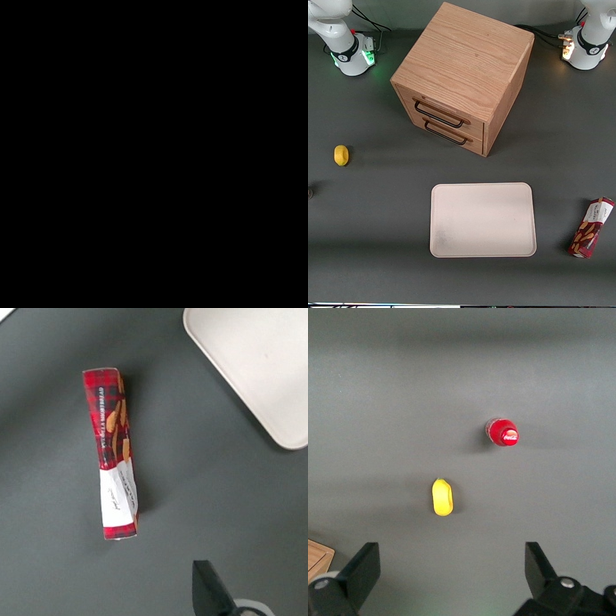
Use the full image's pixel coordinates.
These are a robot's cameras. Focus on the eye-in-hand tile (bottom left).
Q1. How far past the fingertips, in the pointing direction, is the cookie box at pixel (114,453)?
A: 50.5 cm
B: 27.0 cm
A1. B

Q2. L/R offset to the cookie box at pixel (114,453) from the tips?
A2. right by 1.3 cm

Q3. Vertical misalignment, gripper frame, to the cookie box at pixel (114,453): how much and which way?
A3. up by 0.9 cm

